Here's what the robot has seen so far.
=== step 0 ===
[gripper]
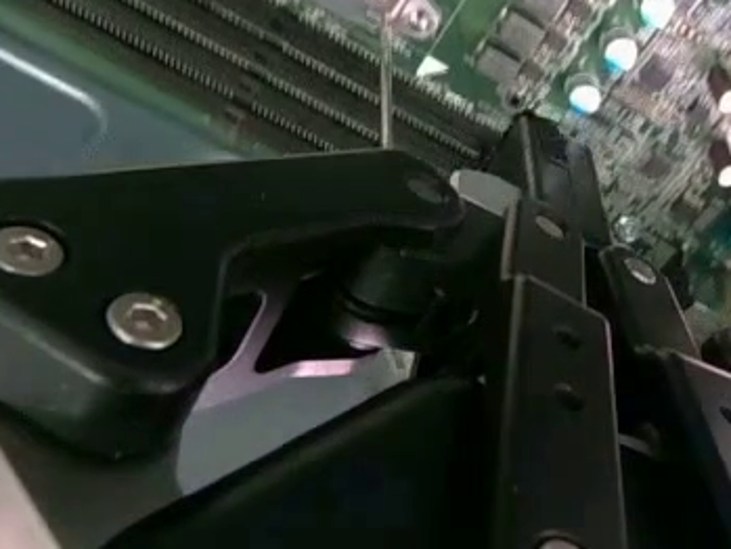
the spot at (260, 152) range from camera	9.4 inches
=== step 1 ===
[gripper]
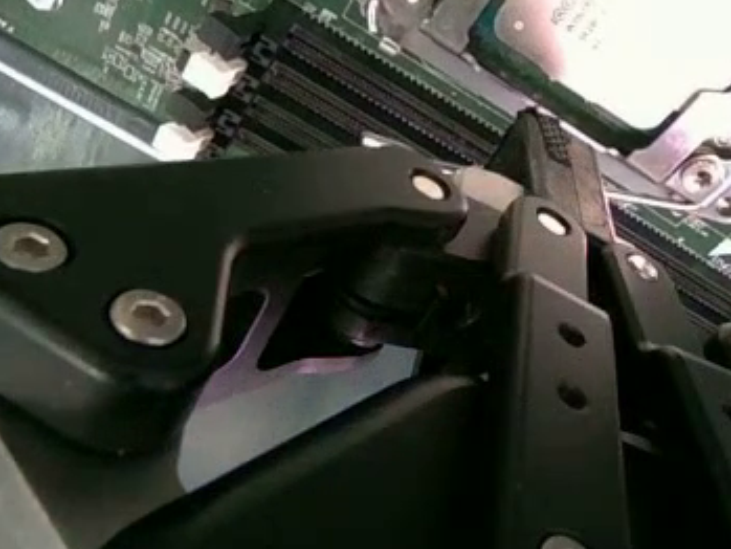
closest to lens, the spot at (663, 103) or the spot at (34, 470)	The spot at (34, 470)
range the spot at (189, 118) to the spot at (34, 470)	4.4 inches
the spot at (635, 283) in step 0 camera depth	4.7 inches
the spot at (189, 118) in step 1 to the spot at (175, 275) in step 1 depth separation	3.6 inches
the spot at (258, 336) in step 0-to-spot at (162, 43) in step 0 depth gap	4.6 inches
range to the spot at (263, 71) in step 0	8.8 inches
